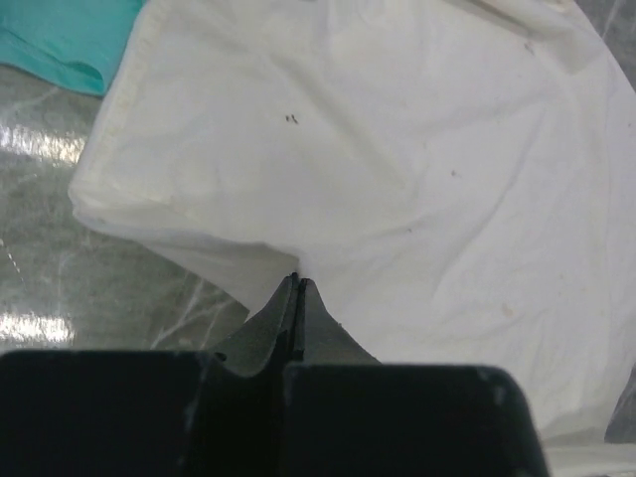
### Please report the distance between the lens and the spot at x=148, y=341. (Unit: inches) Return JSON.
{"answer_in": 10.0}

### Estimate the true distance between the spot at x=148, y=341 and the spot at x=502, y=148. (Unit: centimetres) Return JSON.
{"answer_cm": 35.2}

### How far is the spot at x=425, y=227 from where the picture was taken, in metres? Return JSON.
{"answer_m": 0.342}

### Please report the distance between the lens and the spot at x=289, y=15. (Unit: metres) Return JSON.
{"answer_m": 0.276}

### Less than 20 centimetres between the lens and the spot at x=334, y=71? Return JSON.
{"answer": false}

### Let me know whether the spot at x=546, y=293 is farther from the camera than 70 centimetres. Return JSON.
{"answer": false}

